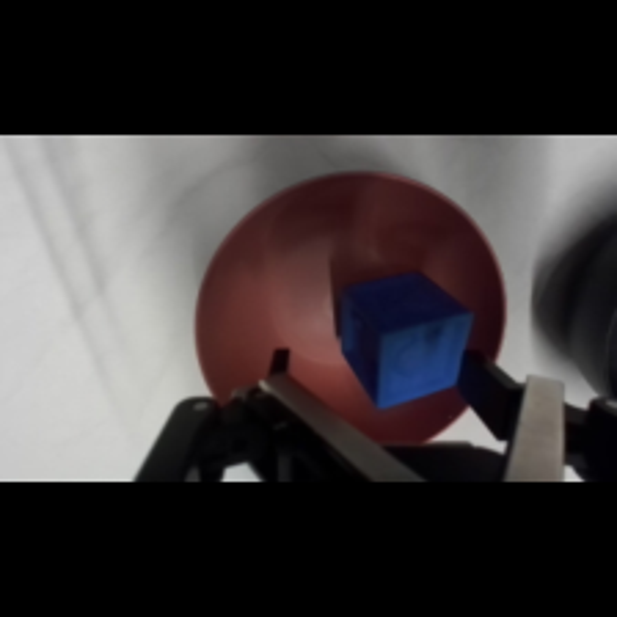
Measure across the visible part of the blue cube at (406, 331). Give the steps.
Physical size ≈ 7.7 cm
Endpoints: (395, 276), (420, 397)
Size in pixels = sqrt((420 - 395)^2 + (397 - 276)^2) = 124 px
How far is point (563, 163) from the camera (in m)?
0.225
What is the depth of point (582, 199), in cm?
23.3
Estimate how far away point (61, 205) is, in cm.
21.0
